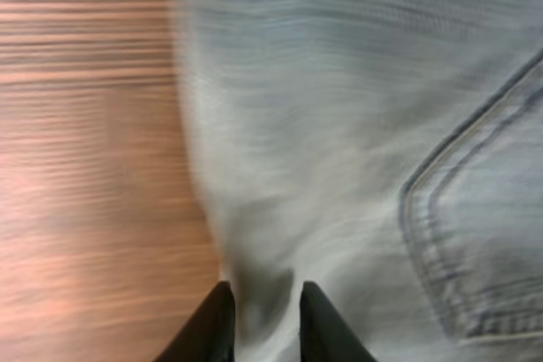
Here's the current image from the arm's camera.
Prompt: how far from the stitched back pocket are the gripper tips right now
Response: 12.4 cm

